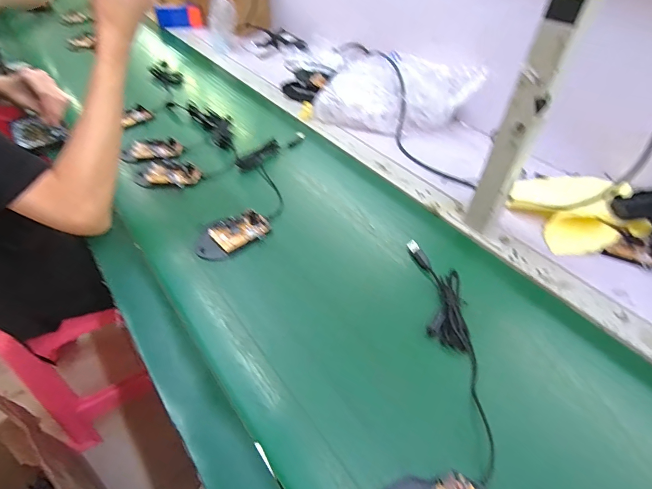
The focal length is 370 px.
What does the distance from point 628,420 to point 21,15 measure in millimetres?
1738

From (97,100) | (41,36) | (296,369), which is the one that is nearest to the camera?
(296,369)

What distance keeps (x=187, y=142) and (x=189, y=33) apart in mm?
610

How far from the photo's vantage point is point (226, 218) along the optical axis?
1.766 ft

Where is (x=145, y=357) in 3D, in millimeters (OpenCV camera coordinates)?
(-194, 121, 395)

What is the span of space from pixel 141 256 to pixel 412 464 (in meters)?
0.412

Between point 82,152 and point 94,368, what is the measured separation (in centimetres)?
102.9

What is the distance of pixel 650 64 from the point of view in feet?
1.919

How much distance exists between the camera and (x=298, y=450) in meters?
0.346

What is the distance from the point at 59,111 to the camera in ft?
2.245

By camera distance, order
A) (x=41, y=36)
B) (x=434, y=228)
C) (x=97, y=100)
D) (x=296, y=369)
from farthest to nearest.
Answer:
1. (x=41, y=36)
2. (x=434, y=228)
3. (x=97, y=100)
4. (x=296, y=369)

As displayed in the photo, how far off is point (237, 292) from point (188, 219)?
0.521 feet

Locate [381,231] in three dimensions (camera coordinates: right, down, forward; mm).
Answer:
(84, -19, 552)

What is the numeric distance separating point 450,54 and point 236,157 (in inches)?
19.22

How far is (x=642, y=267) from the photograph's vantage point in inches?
20.35

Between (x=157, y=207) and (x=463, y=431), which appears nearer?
(x=463, y=431)

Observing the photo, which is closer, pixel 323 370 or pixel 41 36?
pixel 323 370

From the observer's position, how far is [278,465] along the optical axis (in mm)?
336

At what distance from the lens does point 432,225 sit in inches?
22.33

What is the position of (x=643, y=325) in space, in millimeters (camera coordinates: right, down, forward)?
(388, 99, 450)

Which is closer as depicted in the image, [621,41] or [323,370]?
[323,370]

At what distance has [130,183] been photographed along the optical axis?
1.973 ft

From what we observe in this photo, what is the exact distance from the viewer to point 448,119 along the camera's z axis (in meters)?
0.769
